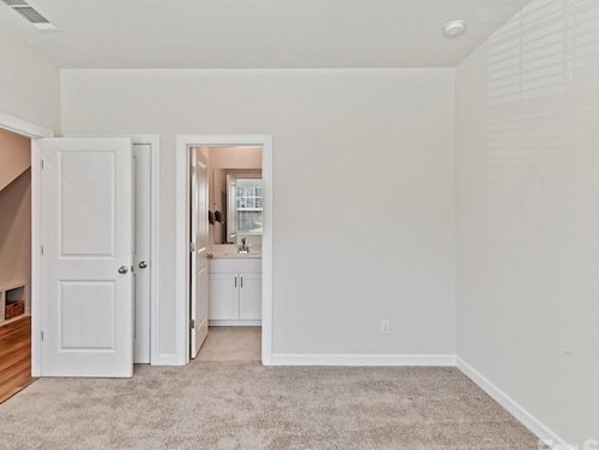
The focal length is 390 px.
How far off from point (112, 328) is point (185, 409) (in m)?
1.02

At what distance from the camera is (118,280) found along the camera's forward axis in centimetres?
318

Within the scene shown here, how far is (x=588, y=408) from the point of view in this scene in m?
2.10

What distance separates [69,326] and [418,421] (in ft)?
9.28

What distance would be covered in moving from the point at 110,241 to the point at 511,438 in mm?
3183

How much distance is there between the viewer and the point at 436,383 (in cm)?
322

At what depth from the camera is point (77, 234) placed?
3.17m

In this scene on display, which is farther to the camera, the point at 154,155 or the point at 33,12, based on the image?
the point at 154,155

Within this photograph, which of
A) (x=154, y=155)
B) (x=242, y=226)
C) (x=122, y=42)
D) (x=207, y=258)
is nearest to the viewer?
(x=122, y=42)

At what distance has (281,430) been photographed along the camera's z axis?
2.45 m

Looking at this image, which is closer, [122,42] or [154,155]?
[122,42]

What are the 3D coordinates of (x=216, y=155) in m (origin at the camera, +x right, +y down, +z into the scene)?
(-1.17, -0.98, 5.31)

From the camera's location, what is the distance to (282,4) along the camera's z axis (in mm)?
2419

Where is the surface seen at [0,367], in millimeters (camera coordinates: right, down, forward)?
(-2674, 1269, 3310)

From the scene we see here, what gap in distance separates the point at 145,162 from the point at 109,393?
194cm

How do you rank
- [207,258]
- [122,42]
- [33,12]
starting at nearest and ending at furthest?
[33,12] < [122,42] < [207,258]

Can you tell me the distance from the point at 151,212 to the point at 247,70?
156cm

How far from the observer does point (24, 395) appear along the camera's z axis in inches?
111

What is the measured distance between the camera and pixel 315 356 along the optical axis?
3539mm

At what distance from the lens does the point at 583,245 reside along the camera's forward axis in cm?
211

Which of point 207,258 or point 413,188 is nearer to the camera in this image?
point 413,188

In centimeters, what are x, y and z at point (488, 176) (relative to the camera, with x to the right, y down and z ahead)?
(142, -37, 303)

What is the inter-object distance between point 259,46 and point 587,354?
2876 millimetres
